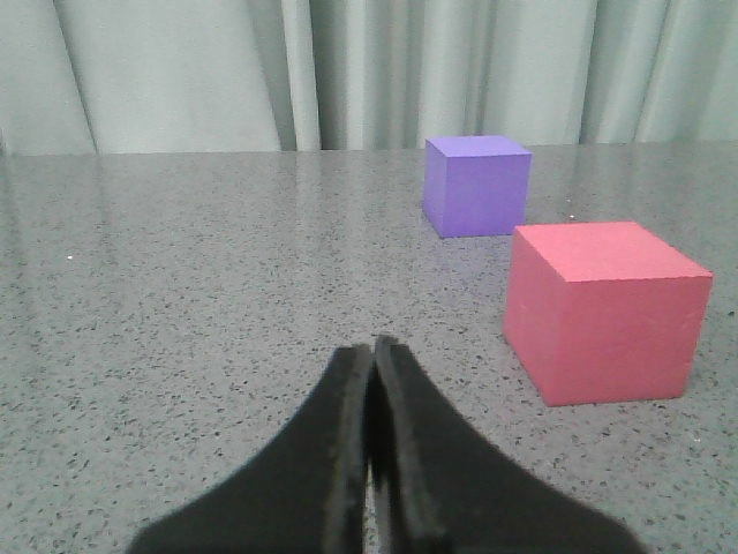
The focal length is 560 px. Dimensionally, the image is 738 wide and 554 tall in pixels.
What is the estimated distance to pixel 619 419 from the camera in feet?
0.759

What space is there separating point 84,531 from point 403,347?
13.7cm

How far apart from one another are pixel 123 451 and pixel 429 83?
0.525m

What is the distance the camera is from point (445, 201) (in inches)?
15.54

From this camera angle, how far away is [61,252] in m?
0.383

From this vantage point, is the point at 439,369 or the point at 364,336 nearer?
the point at 439,369

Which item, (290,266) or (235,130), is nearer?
(290,266)

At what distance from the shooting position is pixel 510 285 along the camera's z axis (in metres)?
0.277

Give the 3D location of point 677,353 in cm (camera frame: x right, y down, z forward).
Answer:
(12.6, 4.2, 23.4)

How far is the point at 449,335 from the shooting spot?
0.288m

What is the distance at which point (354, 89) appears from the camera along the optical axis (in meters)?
0.637

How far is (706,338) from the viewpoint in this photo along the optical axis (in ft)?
0.941

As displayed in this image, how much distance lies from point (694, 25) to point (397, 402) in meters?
0.711

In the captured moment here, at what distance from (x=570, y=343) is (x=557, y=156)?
17.31 inches

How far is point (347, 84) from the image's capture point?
644 mm

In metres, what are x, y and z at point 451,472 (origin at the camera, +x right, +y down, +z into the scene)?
(0.010, 0.027, 0.071)

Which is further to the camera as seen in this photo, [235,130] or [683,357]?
[235,130]

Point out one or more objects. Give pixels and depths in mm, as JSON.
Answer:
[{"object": "pinkish-red cube", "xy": [605, 313], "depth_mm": 223}]
